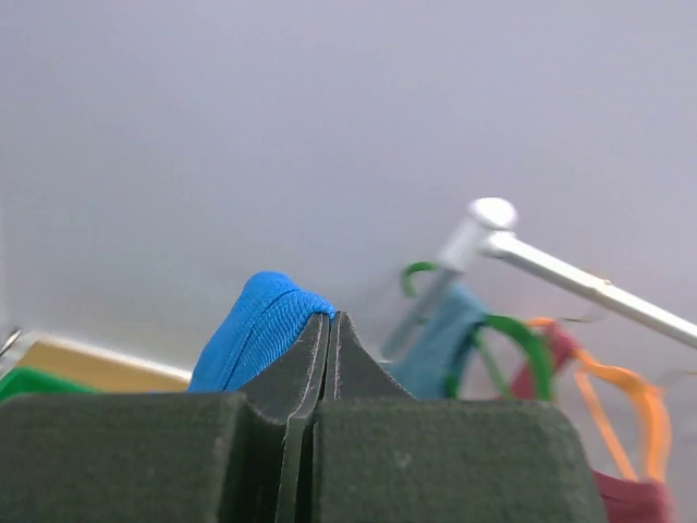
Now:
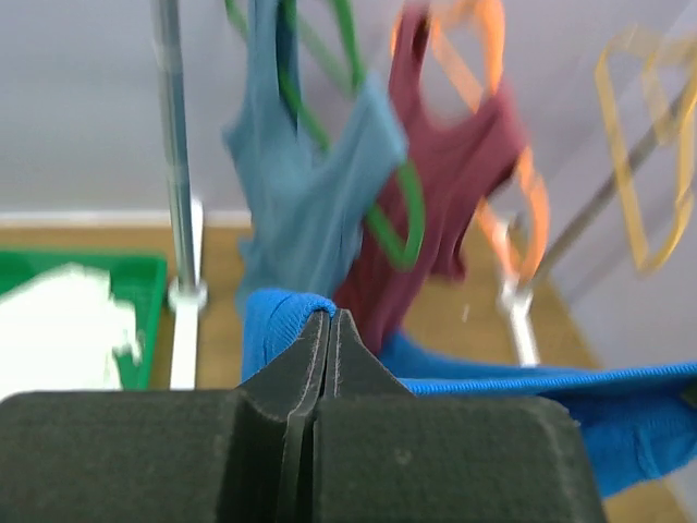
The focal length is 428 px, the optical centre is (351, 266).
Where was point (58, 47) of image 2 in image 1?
[268, 263]
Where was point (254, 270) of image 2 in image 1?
hidden
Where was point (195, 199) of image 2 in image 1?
hidden
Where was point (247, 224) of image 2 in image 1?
hidden
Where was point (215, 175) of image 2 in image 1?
hidden
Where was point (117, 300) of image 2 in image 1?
hidden
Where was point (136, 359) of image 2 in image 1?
out of view
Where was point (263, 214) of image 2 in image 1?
hidden
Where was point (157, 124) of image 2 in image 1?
hidden
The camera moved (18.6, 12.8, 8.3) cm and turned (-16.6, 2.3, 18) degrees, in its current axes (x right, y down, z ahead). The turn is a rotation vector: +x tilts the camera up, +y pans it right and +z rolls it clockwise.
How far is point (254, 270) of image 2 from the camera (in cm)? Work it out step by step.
Same point in image 1: hidden, so can't triangulate
Depth ≈ 67.4 cm
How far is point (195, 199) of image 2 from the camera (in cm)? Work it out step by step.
Same point in image 1: hidden, so can't triangulate
Depth ≈ 73.2 cm
